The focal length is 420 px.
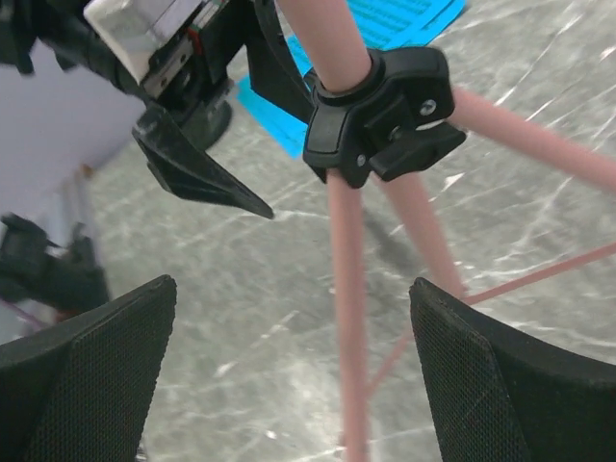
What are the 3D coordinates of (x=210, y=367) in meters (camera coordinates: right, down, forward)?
(-0.103, 0.144, 0.440)

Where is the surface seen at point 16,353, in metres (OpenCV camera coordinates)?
(-0.054, 0.023, 0.077)

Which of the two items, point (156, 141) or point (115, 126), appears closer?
point (156, 141)

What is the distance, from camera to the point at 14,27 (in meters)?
0.260

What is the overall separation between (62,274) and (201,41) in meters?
0.428

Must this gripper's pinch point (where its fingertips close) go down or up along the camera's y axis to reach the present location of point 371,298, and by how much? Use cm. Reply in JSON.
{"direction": "down", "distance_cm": 4.6}

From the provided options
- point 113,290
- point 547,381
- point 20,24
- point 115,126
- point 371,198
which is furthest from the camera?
point 115,126

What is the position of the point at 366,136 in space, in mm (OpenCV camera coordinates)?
(28, -46, 203)

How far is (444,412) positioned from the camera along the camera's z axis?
4.33 inches

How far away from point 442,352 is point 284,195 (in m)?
0.415

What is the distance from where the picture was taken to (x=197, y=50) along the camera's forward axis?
0.866 ft

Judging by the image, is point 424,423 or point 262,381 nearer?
point 424,423

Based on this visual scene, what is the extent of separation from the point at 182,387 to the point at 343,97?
1.215 feet

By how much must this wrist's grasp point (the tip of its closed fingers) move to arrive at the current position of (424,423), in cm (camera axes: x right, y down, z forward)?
(9.7, 13.2, 17.5)

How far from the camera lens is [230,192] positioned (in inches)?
11.43

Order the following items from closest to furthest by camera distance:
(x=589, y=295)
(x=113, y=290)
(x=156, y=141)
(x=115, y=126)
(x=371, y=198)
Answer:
(x=156, y=141)
(x=589, y=295)
(x=371, y=198)
(x=113, y=290)
(x=115, y=126)

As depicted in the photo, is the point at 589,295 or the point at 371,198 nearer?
the point at 589,295

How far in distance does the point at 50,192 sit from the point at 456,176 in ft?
2.435

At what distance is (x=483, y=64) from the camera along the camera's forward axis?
0.470 m

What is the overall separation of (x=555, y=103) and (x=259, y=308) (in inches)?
14.31

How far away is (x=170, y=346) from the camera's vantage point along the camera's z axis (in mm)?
480

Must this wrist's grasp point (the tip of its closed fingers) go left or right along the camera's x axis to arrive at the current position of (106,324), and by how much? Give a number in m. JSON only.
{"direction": "left", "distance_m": 0.042}

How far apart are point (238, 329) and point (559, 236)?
0.319m

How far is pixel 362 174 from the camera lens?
210 mm

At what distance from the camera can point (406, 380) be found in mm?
345

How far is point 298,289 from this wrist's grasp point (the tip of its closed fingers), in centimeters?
29.1

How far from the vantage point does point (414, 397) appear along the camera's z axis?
1.103 ft
